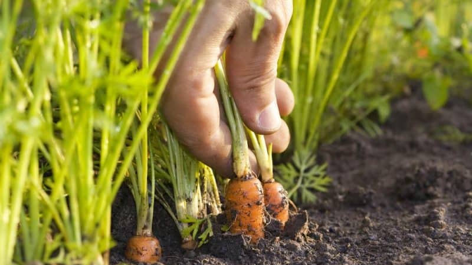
Measured point to point, the green leaf near (436,89) and point (138,80) are 53 cm apart.
The range from the camera to the green leaf near (436,89) is 96 cm.
The real-world distance between point (423,127) and point (351,109) is approximately 9 cm.
From the viewpoint of this photo, point (423,127) is 97 cm away.
The estimated depth of point (232,101) from the camera is 64 cm.
Between point (138,80) and point (351,109), the one that lies farther from the camera is point (351,109).
